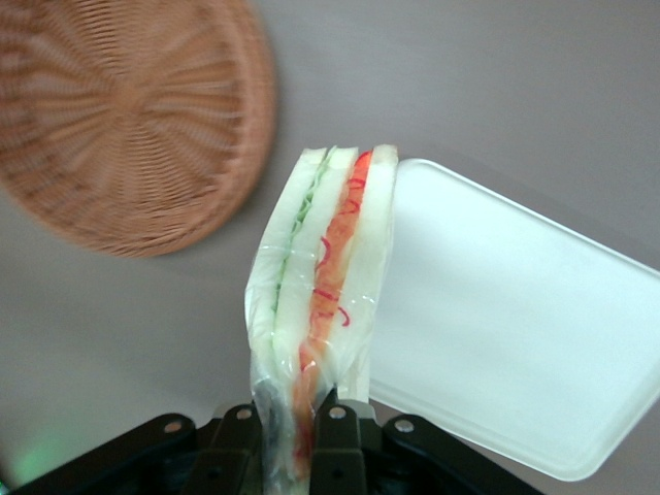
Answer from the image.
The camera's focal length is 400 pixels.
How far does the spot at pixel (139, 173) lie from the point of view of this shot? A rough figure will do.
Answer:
Around 407 mm.
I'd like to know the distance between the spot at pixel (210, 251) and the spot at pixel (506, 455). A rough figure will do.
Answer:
Around 425 mm.
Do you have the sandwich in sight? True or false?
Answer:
True.
